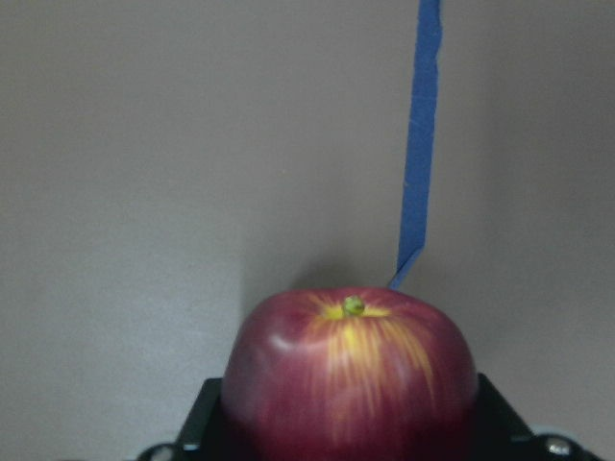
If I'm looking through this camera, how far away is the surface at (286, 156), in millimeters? Approx. 173 mm.
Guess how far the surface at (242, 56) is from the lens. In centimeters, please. Approx. 17 cm.
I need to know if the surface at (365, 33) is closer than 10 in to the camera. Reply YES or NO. YES.
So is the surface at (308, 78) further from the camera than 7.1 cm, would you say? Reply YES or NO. YES.
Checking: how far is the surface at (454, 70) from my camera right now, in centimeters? Approx. 17 cm.
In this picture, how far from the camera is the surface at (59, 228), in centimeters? Approx. 18 cm.
